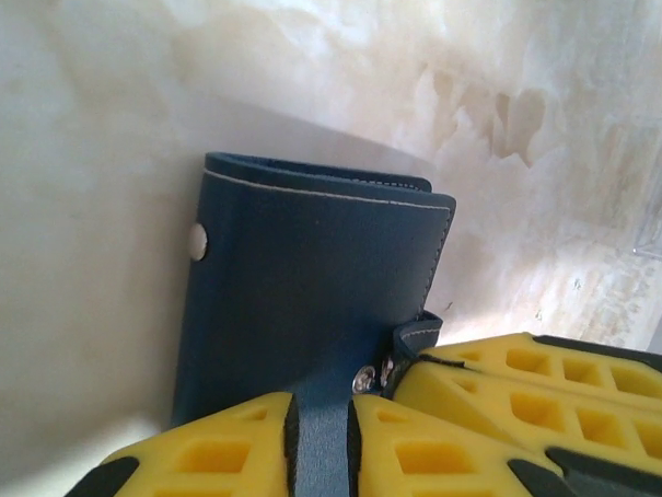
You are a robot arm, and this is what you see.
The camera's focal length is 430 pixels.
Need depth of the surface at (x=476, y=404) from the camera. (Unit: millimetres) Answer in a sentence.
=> That's 92 mm.
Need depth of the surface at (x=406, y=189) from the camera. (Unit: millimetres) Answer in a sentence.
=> That's 103 mm.
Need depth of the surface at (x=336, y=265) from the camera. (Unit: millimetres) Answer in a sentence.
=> That's 95 mm.
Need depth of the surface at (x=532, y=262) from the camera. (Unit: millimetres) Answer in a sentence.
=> That's 214 mm.
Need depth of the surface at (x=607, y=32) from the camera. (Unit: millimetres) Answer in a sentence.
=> That's 189 mm.
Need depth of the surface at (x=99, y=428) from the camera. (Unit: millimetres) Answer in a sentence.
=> That's 85 mm.
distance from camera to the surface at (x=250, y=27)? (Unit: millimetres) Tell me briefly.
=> Close to 81 mm.
